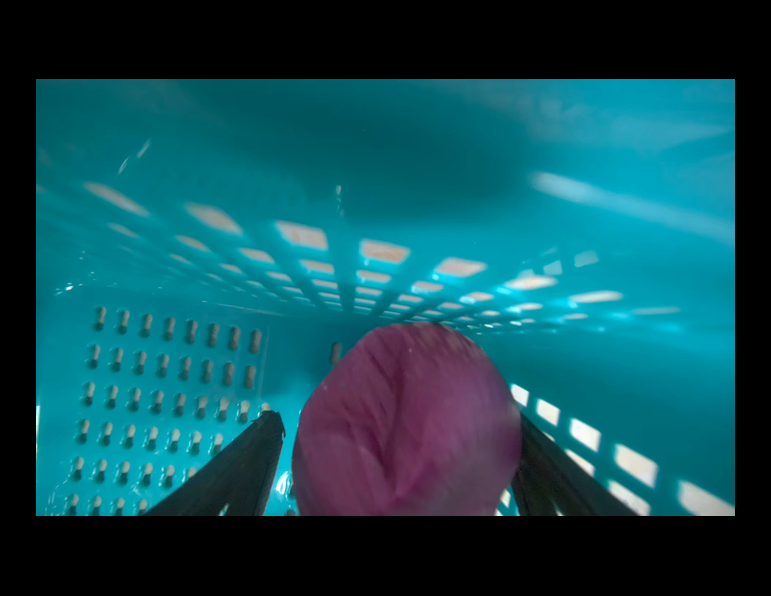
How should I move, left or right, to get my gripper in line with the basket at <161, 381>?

Left, I think.

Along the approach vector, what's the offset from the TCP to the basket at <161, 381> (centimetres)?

1.7 centimeters more.

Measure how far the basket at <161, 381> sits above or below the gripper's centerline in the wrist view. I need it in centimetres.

You need 0.6 centimeters up.

